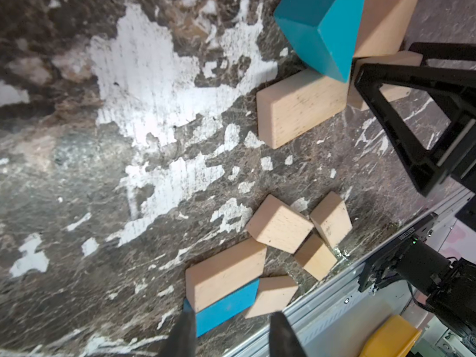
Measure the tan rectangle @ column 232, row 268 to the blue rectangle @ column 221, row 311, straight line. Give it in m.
0.043m.
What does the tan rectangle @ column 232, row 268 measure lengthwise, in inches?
2.4in.
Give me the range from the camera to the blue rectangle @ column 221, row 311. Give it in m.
0.219m.
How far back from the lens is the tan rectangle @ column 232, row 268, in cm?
19.9cm.
